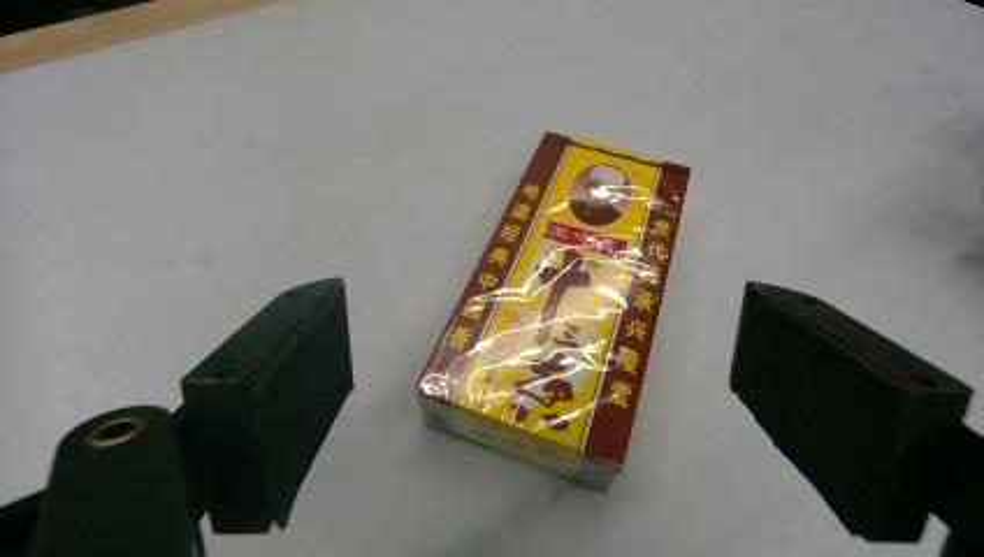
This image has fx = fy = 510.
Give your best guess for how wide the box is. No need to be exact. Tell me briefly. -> I'd say 6 cm.
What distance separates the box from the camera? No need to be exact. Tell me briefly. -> That's 15 cm.
